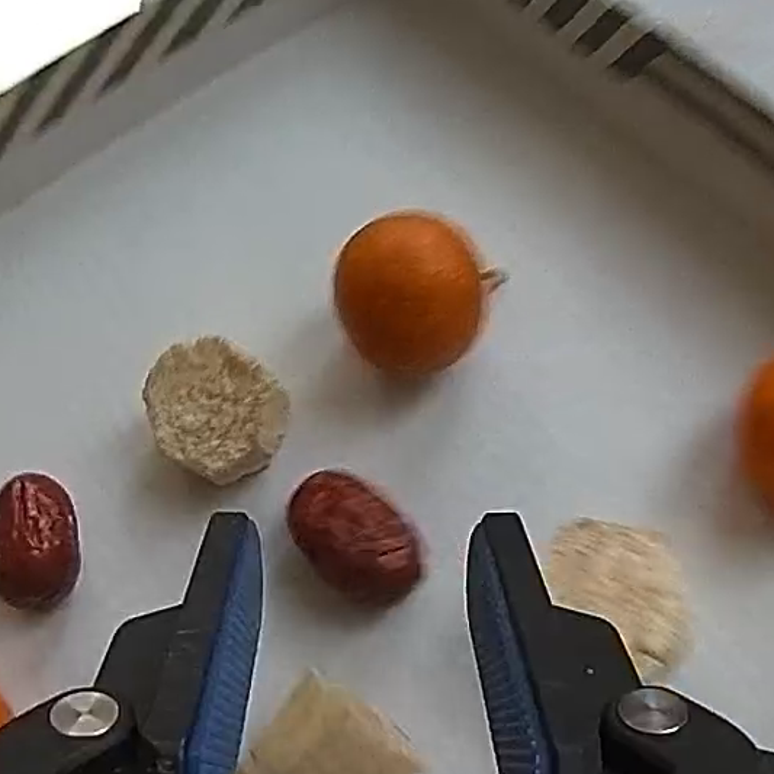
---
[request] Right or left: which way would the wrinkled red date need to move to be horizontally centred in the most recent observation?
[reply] right
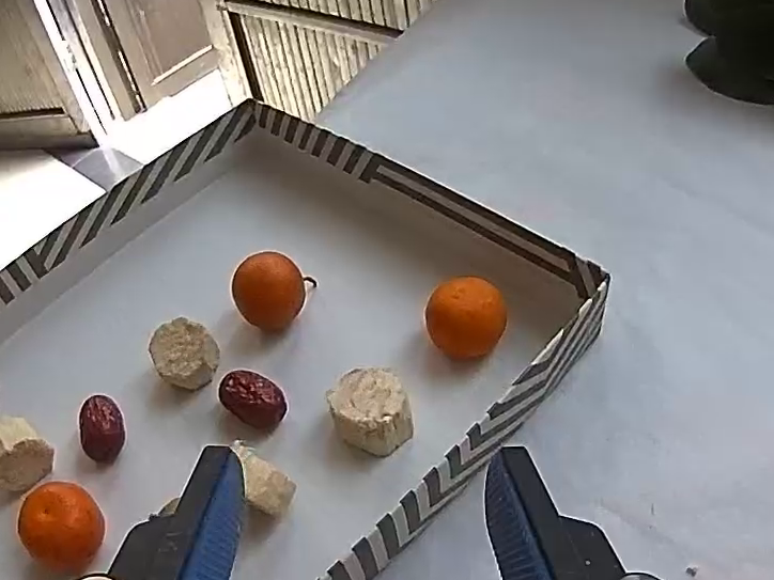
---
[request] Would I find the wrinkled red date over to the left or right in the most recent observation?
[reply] left
